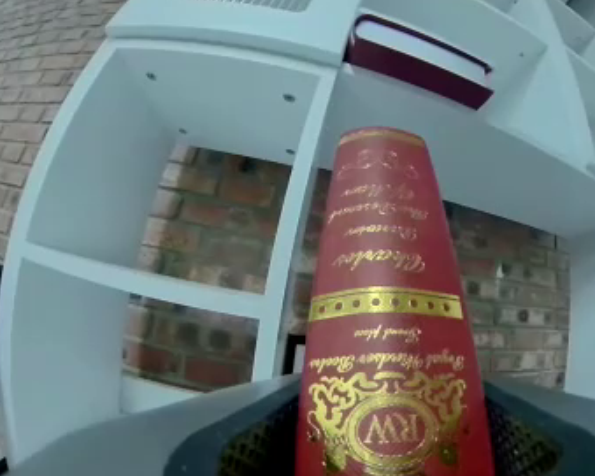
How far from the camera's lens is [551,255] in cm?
52.6

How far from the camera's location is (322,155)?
453 mm

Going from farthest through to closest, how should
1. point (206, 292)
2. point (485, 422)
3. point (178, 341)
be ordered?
point (178, 341) → point (206, 292) → point (485, 422)

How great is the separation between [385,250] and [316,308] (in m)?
0.03

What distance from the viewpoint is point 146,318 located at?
0.52 meters

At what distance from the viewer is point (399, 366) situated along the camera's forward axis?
70 millimetres

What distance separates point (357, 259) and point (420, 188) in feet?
0.15

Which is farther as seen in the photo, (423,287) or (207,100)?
(207,100)

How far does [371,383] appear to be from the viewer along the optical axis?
0.228 ft

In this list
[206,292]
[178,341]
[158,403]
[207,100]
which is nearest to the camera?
[206,292]

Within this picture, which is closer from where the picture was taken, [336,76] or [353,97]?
[336,76]

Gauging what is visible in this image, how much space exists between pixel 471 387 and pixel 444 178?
430 millimetres

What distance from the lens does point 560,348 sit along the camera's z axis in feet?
1.53

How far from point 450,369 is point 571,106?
1.789 ft

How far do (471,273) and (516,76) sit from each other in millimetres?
495

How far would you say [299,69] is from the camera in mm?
263

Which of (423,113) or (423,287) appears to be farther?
(423,113)

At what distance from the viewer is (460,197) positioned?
1.500 ft

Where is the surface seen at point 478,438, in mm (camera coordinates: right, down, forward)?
(51, 64, 57)

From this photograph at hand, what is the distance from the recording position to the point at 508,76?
431 mm

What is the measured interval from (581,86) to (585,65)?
0.221 feet

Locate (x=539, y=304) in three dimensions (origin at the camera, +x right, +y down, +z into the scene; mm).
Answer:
(629, 186, 498)

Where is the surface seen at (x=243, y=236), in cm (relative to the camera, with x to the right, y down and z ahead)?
(-10.9, -0.4, 55.0)
